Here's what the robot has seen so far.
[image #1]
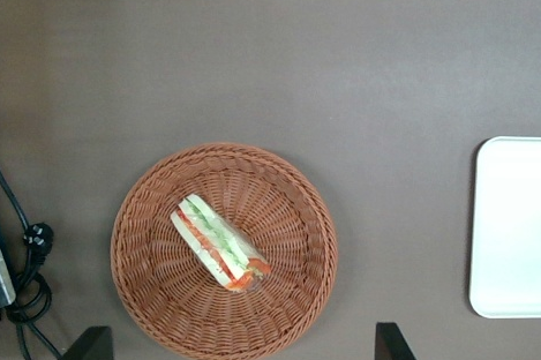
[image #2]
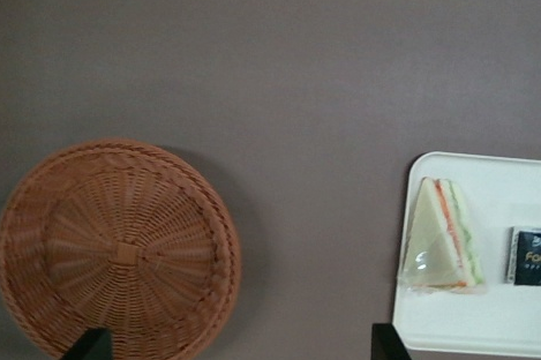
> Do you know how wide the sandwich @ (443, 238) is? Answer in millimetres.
86 mm.
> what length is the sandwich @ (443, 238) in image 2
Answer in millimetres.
146 mm.
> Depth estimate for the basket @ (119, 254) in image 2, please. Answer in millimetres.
578 mm.
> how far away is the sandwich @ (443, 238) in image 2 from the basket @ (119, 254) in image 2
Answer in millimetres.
425 mm.
